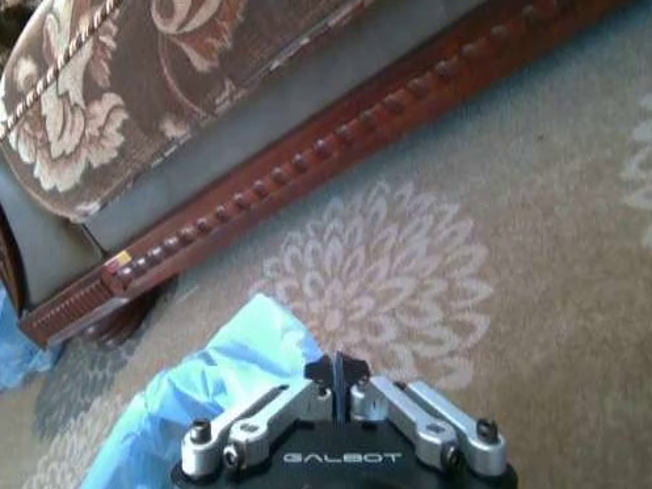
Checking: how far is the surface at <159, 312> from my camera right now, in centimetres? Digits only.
92.5

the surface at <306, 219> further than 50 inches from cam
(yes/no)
no

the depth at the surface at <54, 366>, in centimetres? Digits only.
104.8

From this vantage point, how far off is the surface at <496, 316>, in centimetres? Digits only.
50.7

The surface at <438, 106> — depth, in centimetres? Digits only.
62.8

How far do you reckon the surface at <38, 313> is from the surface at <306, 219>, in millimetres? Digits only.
571

